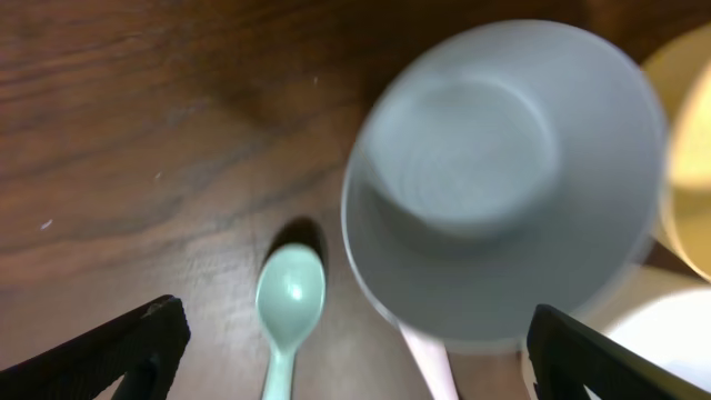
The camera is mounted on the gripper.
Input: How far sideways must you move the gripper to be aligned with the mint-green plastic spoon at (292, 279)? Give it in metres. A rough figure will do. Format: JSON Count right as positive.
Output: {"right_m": -0.03}
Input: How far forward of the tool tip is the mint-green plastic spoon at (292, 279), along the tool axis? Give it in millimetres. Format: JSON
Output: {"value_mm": 63}
